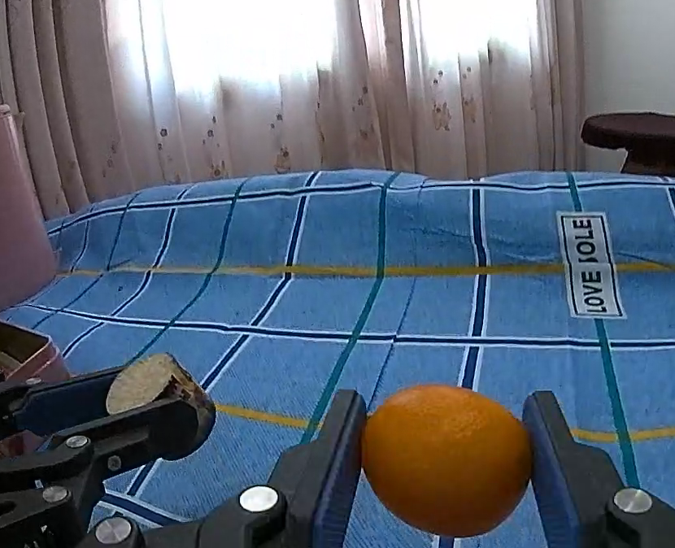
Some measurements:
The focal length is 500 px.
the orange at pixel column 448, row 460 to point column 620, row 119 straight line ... 216.4 cm.
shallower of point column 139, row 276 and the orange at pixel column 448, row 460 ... The orange at pixel column 448, row 460.
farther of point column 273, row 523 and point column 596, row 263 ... Point column 596, row 263.
